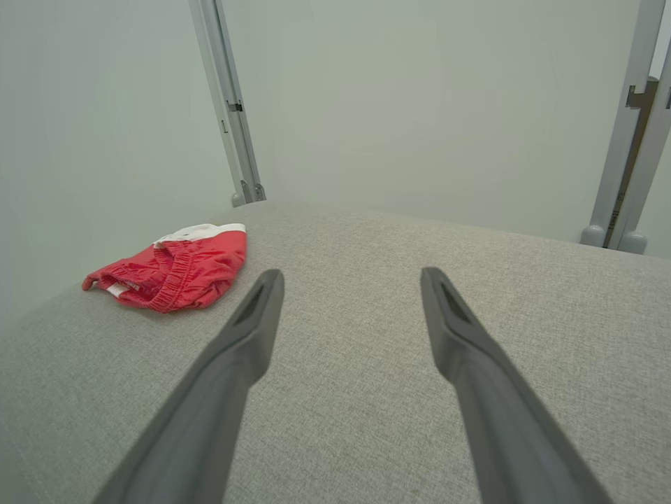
camera to the garment @ <176, 269> distance pls
1: 6.8 inches
2: 14.1 inches
3: 3.3 inches

2

Kindly provide the distance between the point at <511, 236> and the garment @ <176, 269>.
1: 27.7 inches
2: 15.6 inches

2

Which is further off, the point at <391, 145> or the point at <271, 400>?
1: the point at <391, 145>
2: the point at <271, 400>

1

Say which is more distant from the camera: the point at <238, 292> or the point at <593, 187>.
1: the point at <238, 292>
2: the point at <593, 187>

2

Compute the norm of the vector from the point at <238, 292> to the point at <593, 187>.
1: 17.4 inches
2: 27.7 inches
3: 44.1 inches
4: 70.3 inches

2

does the point at <357, 143> sit further than 67 inches away from the lens
1: Yes
2: No

2

Could you estimate how far the point at <321, 161> is from the camera?
1: 71.2 inches
2: 40.2 inches

2

